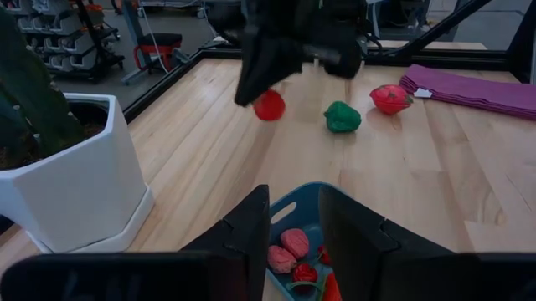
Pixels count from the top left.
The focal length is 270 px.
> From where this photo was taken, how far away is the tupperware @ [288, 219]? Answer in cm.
27.9 centimeters
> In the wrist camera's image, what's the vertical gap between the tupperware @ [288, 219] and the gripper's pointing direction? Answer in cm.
10.4 centimeters down
